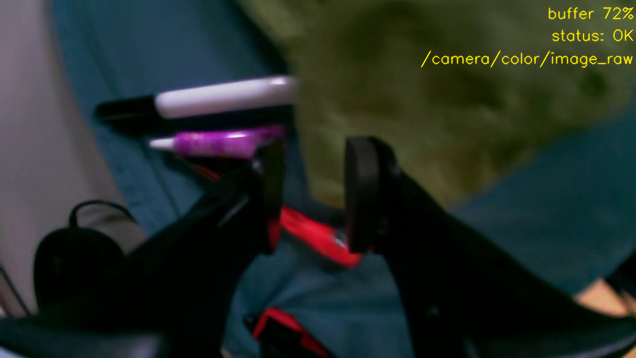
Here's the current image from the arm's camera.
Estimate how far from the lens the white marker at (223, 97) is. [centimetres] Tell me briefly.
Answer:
16.6 centimetres, roughly.
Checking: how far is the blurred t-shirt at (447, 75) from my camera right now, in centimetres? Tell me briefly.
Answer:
Approximately 12.8 centimetres.
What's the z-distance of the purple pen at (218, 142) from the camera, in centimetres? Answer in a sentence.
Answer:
Its depth is about 17.1 centimetres.
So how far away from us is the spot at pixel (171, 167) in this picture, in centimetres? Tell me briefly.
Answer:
18.6 centimetres or so.
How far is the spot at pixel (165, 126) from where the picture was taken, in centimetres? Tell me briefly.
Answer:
Roughly 17.9 centimetres from the viewpoint.
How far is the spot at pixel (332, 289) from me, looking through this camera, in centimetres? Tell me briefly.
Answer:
Roughly 19.5 centimetres from the viewpoint.
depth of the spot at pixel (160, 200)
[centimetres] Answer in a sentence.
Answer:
I'd estimate 18.8 centimetres.
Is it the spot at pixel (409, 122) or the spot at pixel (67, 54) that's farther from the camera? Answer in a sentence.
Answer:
It would be the spot at pixel (67, 54).
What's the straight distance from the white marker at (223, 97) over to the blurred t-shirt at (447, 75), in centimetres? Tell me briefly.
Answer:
Approximately 12.6 centimetres.
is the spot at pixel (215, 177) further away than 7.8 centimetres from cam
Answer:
yes
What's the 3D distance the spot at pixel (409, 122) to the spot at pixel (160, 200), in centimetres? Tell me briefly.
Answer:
17.1 centimetres
